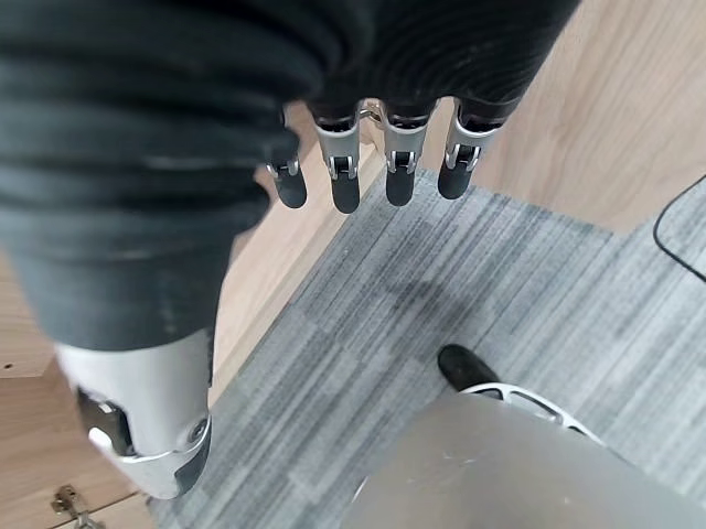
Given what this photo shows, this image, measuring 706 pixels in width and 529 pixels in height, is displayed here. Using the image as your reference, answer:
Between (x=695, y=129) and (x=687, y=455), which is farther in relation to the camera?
(x=687, y=455)

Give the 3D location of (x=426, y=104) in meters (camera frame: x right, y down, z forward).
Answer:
(0.024, -0.047, 0.093)

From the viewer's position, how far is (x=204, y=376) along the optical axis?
0.076 metres

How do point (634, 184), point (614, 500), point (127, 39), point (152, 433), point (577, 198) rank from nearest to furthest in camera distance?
1. point (127, 39)
2. point (152, 433)
3. point (614, 500)
4. point (634, 184)
5. point (577, 198)

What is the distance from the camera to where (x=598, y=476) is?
0.171 metres

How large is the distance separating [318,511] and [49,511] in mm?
407

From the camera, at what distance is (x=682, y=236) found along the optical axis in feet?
1.698

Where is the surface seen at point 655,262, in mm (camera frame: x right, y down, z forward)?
(485, -28, 522)

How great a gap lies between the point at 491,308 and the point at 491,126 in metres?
0.505

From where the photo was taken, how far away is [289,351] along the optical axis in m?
0.660

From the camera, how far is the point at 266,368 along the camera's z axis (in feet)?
2.188

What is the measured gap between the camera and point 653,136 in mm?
314

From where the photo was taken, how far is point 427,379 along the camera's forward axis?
1.909ft

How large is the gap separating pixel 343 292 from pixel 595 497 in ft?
1.675

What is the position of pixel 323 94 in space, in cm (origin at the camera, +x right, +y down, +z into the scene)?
(-0.2, -4.1, 7.6)

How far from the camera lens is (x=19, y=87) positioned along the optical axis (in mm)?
35

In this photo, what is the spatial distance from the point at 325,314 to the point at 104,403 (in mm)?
589

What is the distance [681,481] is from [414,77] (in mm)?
689

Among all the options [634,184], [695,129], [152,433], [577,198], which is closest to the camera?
[152,433]

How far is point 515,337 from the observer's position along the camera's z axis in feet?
1.821

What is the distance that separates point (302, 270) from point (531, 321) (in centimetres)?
39.3

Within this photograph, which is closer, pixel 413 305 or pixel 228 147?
pixel 228 147

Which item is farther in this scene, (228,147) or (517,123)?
(517,123)
